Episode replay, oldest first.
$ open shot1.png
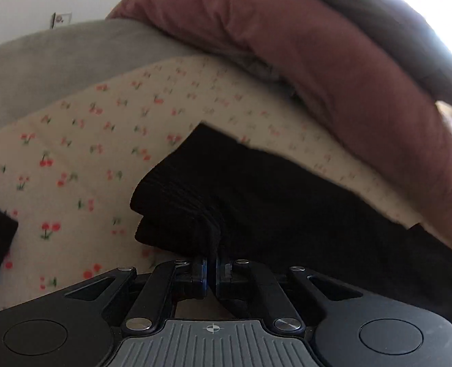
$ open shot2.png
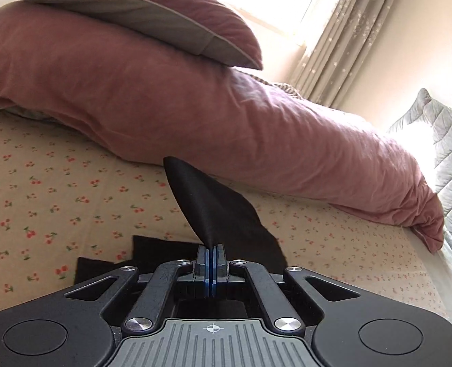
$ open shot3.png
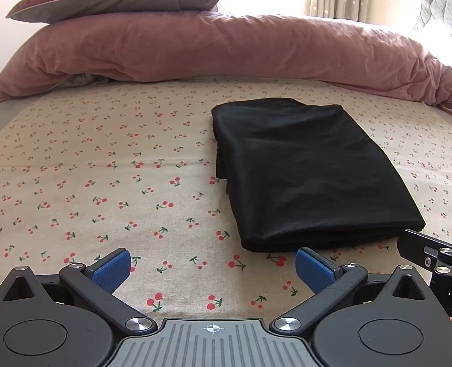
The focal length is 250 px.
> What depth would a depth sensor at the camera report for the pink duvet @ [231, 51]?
Around 54.6 cm.
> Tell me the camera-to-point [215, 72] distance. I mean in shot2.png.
Around 44.0 cm.
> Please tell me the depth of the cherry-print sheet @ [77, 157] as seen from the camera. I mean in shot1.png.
Around 19.5 cm.
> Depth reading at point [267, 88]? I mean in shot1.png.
Around 43.7 cm.
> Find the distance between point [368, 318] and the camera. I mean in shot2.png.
Around 5.8 cm.
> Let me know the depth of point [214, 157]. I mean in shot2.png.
Around 42.0 cm.
